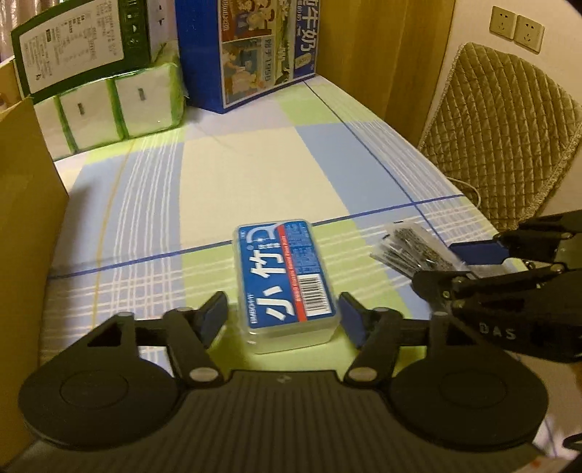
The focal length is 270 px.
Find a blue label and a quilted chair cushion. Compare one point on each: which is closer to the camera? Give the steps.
Blue label: at (286, 288), depth ≈ 14.1 cm
Quilted chair cushion: at (504, 132), depth ≈ 47.2 cm
Compare the depths: 14.1 < 47.2
Answer: blue label
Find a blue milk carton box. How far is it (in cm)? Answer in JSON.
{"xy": [241, 50], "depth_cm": 32.5}
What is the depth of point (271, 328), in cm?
12.6
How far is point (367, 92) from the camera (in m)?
0.65
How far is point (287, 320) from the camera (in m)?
0.13
